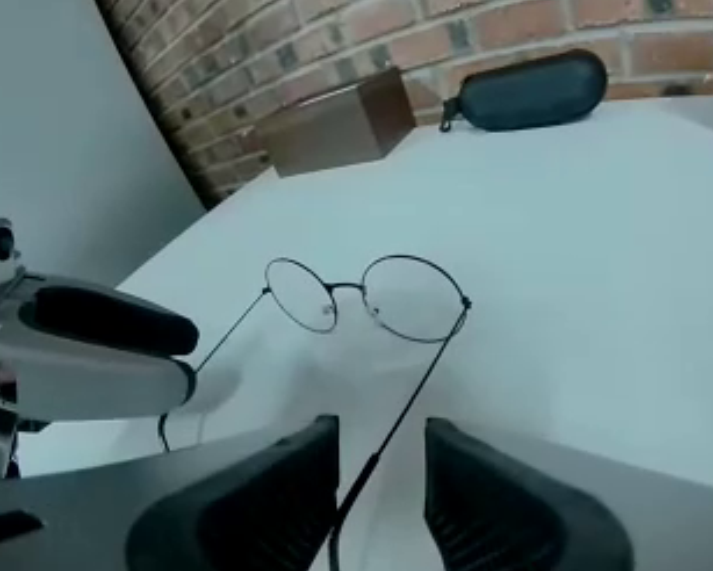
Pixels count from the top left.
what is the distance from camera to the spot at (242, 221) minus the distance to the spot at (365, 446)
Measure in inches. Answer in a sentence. From the viewpoint, the spot at (242, 221) is farther than the spot at (365, 446) by approximately 11.5 inches.
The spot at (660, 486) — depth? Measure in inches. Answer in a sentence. In camera coordinates, the spot at (660, 486) has a depth of 4.2 inches.
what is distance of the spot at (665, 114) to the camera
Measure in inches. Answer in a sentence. Seen from the camera, the spot at (665, 114) lies at a depth of 10.0 inches.
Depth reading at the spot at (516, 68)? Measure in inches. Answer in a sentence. The camera sees the spot at (516, 68) at a depth of 12.1 inches.
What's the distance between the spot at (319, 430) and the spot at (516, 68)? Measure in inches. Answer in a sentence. The distance separating the spot at (319, 430) and the spot at (516, 68) is roughly 15.2 inches.
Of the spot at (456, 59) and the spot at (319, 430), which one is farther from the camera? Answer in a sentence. Comparing how far the spot at (319, 430) and the spot at (456, 59) are from the camera, the farther is the spot at (456, 59).
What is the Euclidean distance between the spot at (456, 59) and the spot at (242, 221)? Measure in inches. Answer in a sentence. Taking depth into account, the spot at (456, 59) and the spot at (242, 221) are 14.2 inches apart.
